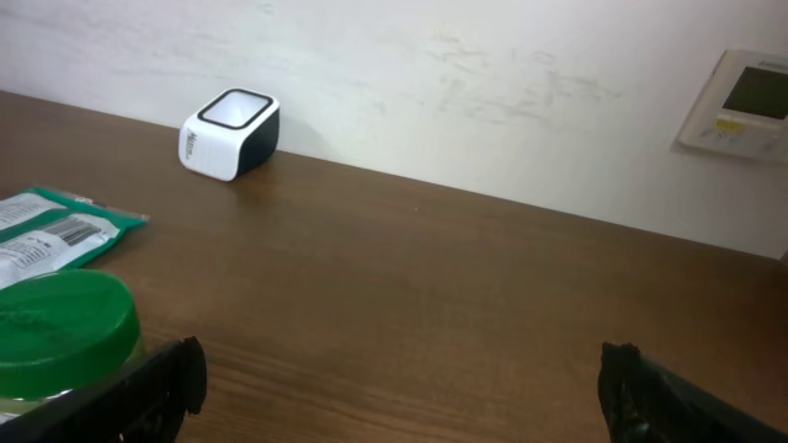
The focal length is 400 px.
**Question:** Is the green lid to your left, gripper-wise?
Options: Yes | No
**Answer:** Yes

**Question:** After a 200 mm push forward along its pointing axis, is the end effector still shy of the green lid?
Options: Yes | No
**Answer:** No

